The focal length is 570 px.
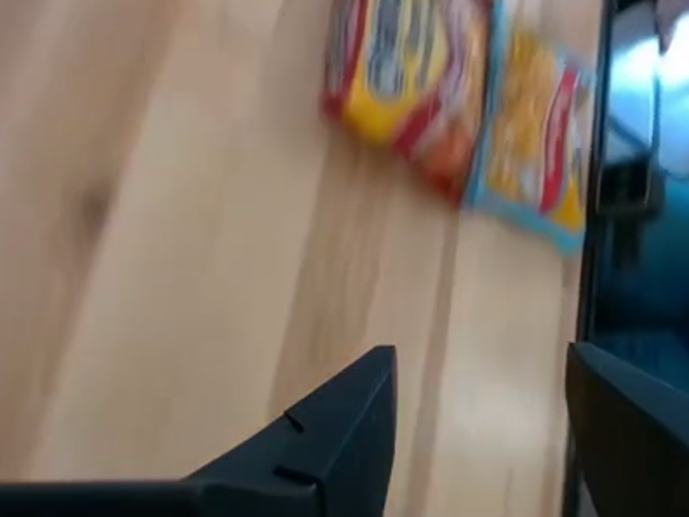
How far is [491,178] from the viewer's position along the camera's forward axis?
1.124 feet

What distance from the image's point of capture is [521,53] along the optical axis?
369 mm

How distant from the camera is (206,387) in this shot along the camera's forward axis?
0.260 meters

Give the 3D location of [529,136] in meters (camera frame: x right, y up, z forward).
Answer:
(0.123, 0.081, 0.361)

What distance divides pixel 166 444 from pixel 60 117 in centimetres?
14.0

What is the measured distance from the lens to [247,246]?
28.2cm

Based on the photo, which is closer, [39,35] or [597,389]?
[597,389]

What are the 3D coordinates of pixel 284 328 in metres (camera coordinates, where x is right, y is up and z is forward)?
(-0.028, -0.035, 0.286)

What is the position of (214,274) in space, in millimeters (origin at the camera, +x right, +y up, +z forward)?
(-58, -7, 270)

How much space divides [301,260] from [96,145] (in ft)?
0.342

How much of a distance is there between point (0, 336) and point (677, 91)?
1.983m

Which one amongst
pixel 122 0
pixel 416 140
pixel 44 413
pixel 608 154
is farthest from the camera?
pixel 608 154

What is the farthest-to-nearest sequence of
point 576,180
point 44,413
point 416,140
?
point 576,180
point 416,140
point 44,413

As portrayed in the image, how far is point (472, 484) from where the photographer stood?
34.1cm

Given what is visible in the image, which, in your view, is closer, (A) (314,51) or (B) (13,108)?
(B) (13,108)

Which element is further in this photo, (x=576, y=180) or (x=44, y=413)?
(x=576, y=180)

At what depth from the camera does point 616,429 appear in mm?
77

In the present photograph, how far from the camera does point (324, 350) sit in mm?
297

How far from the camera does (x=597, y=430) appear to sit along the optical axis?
0.084 m

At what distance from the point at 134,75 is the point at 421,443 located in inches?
9.42

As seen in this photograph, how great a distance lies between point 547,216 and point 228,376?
23.6cm

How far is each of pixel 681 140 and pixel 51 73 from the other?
73.90 inches

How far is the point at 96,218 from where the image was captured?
0.246 m
